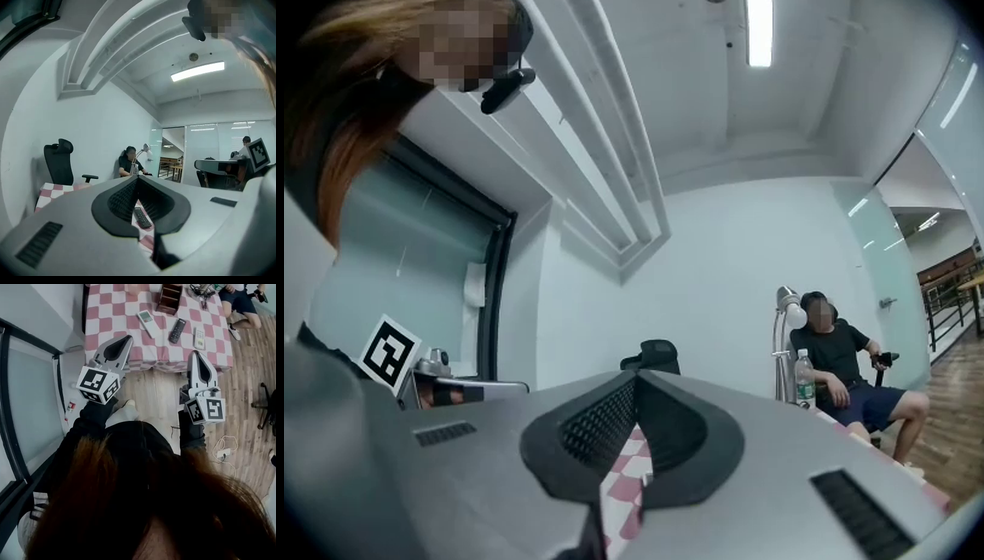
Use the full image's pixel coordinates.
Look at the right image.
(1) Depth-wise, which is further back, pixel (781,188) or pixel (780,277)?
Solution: pixel (781,188)
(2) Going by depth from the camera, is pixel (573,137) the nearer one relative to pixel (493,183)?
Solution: nope
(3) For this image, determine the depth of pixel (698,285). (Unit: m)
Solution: about 1.49 m
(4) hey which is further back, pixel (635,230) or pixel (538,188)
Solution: pixel (635,230)
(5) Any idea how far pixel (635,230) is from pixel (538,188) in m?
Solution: about 0.94 m
